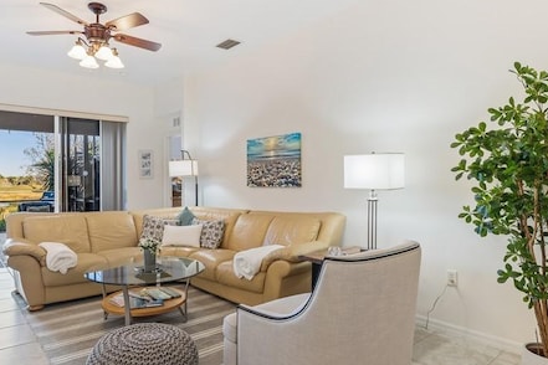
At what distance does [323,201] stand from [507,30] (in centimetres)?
205

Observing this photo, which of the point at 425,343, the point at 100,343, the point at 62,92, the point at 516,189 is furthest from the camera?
the point at 62,92

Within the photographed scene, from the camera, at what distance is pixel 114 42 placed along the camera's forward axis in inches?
162

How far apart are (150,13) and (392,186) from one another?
9.00 ft

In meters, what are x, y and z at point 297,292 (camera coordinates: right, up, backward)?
(0.20, -1.01, -3.39)

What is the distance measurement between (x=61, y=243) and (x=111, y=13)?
2.36 metres

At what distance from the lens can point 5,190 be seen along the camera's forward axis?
7311mm

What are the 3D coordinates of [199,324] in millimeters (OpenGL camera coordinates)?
(-627, -1179, -2985)

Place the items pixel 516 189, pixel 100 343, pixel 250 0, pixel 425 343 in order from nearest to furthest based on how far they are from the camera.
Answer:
pixel 100 343
pixel 516 189
pixel 425 343
pixel 250 0

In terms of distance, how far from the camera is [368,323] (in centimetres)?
161

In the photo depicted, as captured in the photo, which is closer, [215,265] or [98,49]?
[98,49]

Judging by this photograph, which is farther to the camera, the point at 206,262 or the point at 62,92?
the point at 62,92

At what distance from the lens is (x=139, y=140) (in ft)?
20.1

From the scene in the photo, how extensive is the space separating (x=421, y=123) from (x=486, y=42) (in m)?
0.70

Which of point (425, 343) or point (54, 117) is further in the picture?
point (54, 117)

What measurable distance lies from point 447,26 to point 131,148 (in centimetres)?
489

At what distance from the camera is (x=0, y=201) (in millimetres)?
7300

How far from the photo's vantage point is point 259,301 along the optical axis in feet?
10.5

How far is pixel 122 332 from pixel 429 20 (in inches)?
126

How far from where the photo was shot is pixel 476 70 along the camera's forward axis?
113 inches

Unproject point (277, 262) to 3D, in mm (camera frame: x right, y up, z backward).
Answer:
(19, -676, -3102)

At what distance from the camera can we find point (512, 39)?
271 centimetres

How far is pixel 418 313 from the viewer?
3.21 m
